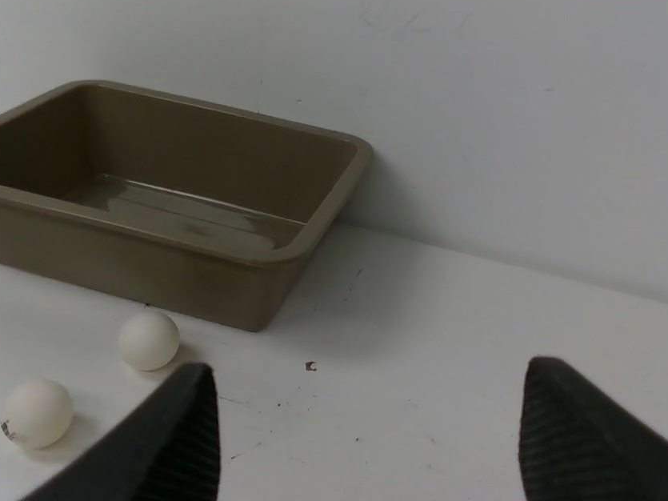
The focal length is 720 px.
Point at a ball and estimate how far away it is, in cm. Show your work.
Location: (150, 335)
Opposite edges: (118, 341), (179, 341)
Span in pixels = 179 - 118 = 61 px
Actual span: about 4.0 cm
Depth = focal length * actual span / span in pixels = 720 * 4.0 / 61 = 47.2 cm
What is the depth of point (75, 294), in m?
0.58
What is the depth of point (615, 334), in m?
0.61
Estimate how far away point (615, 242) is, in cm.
65.5
